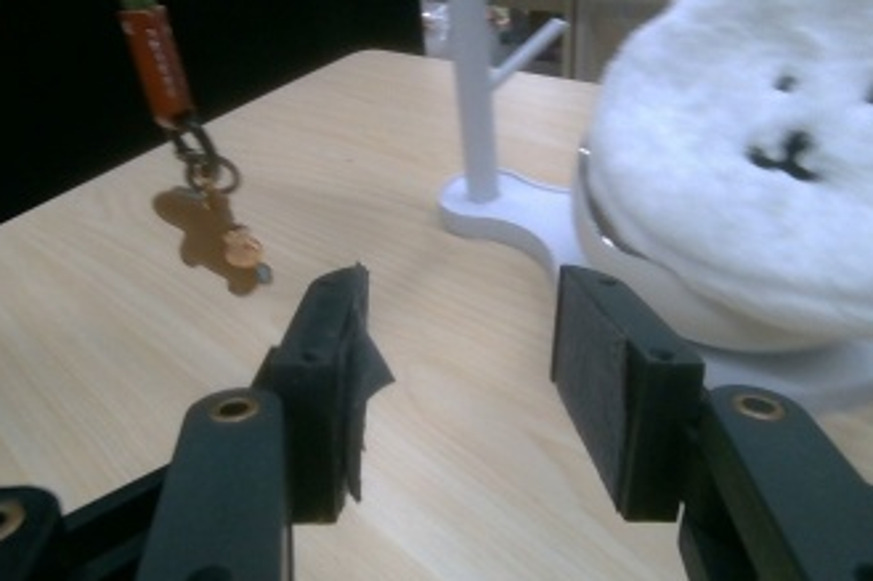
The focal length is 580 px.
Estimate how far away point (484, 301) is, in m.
0.307
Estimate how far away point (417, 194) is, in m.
0.399
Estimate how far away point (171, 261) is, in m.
0.379
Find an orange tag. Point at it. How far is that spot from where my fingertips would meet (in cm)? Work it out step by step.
Where the fingertips would meet: pixel (456, 307), depth ≈ 11.2 cm
Orange tag: pixel (147, 30), depth ≈ 18.2 cm
Ahead = object depth - fingertip depth = 18.2 - 11.2 = 7.0 cm
Right of the fingertips ≈ -9.2 cm
Down from the fingertips ≈ -8.4 cm
Straight-line distance = √(ahead² + right² + down²) = √(7.0² + (-9.2)² + (-8.4)²) = 14.3 cm
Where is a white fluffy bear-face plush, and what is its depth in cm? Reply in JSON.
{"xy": [781, 173], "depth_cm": 17.9}
